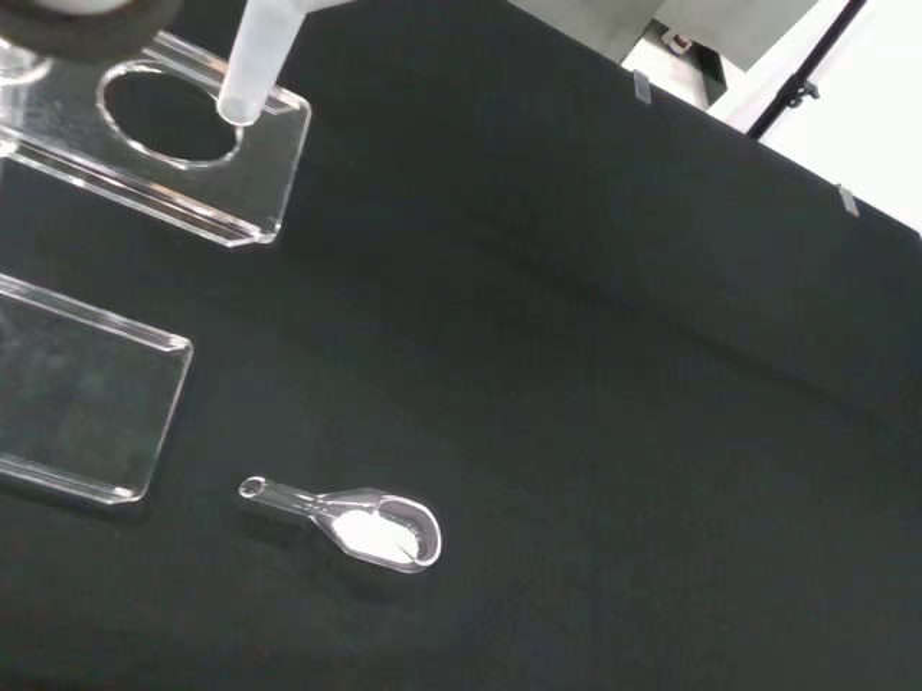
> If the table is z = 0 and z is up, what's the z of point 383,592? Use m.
roughly 0.000 m
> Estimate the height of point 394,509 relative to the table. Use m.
roughly 0.021 m
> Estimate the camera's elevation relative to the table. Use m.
roughly 0.397 m
